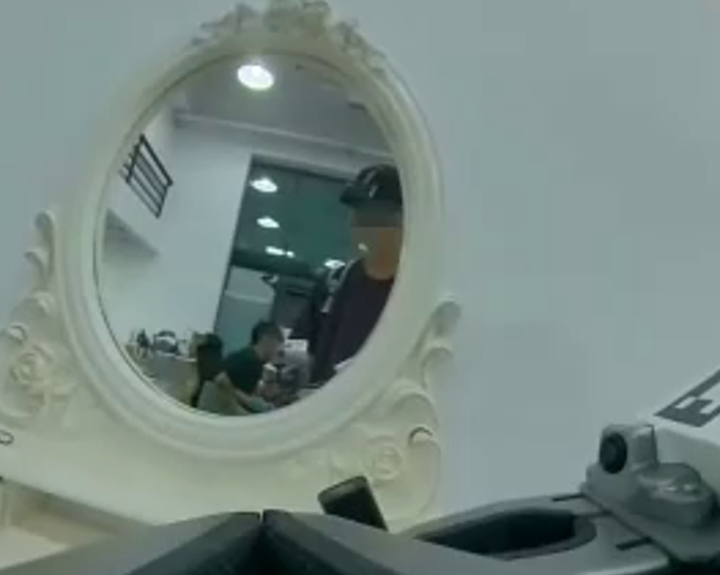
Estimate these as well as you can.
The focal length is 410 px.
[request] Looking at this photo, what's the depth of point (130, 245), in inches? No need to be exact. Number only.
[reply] 22
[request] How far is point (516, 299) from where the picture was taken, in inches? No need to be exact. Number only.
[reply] 24
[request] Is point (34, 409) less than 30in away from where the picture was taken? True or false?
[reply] True
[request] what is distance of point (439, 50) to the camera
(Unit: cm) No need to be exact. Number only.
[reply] 66
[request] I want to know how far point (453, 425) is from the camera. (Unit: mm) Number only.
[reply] 565
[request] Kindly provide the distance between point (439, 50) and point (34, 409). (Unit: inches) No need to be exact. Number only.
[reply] 33
